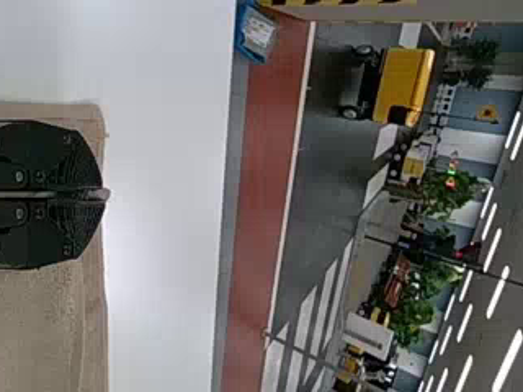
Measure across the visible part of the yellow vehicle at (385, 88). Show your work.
Physical span ~ 69.9 cm
Edge pixels: (381, 121), (391, 48)
Span in the image = sqrt((391 - 381)**2 + (121 - 48)**2) = 74 px
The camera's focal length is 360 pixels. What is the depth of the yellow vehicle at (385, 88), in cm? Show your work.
Depth = focal length * physical span / span in the image = 360 * 69.9 / 74 = 340.1 cm
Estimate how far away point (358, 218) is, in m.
6.341
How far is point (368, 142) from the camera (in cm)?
551.8
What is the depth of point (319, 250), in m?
4.650
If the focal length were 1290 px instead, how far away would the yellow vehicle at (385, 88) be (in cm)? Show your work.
Depth = focal length * physical span / span in the image = 1290 * 69.9 / 74 = 1218.5 cm
